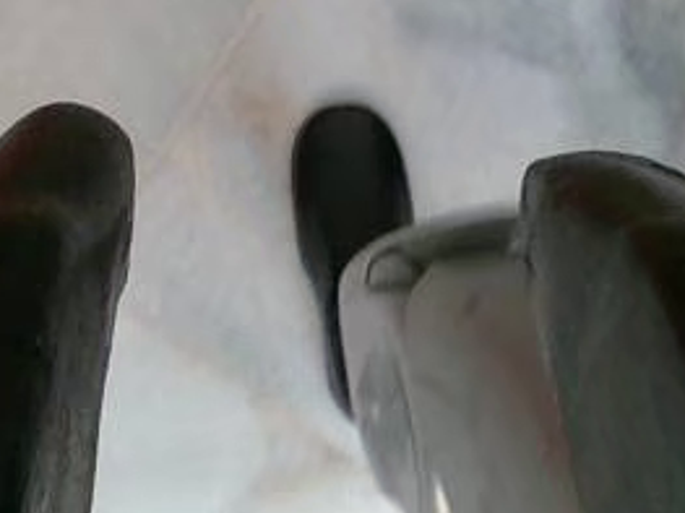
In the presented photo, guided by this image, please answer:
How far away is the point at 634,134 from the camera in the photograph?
666mm

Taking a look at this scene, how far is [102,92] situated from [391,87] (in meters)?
0.179

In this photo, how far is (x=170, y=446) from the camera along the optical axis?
67.6 cm

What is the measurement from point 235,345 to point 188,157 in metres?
0.120

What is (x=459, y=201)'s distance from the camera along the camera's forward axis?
0.665 m

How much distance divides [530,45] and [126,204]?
0.584 metres

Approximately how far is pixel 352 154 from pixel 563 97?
0.137 metres

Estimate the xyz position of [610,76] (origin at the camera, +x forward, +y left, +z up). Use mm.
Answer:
(659, -165, 111)

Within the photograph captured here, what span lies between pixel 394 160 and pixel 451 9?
0.100m

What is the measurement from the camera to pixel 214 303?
2.174 feet

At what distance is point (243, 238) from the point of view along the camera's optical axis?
65.8 centimetres

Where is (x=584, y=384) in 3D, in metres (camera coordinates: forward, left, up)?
(0.092, -0.020, -0.010)

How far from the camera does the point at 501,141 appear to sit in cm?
66.1

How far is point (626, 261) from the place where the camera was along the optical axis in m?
0.082

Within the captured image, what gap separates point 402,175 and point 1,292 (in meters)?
0.590

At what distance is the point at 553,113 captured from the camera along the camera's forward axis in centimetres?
66.0

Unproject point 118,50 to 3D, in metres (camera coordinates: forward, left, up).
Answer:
(0.633, 0.138, 0.126)

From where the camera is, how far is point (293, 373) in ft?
2.207
